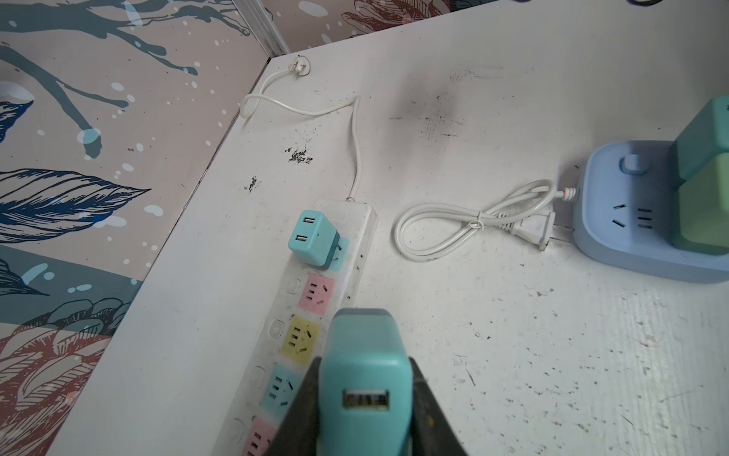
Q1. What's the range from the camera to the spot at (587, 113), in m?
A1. 0.267 metres

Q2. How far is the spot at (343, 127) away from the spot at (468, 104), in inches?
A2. 7.2 inches

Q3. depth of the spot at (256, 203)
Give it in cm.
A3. 40.2 centimetres

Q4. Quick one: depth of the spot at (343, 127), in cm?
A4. 40.5 centimetres

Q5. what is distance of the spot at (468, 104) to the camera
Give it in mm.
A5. 331 millimetres

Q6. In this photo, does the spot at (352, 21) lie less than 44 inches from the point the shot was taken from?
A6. Yes

